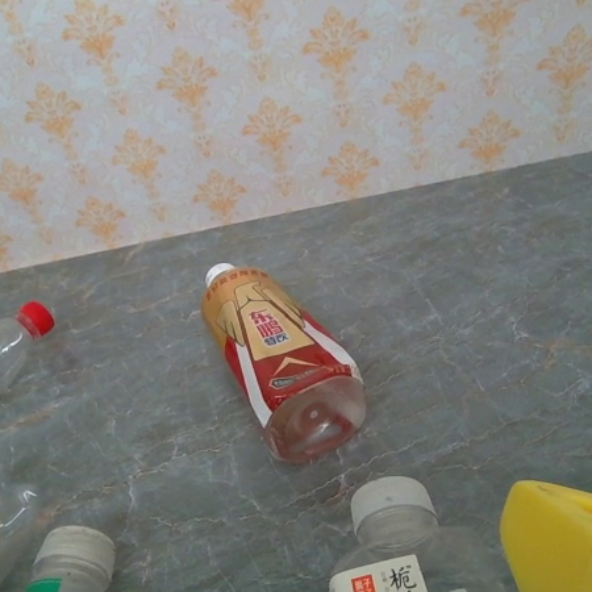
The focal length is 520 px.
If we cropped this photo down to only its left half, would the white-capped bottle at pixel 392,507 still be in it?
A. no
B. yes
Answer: A.
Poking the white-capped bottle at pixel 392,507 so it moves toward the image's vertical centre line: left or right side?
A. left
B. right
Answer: B.
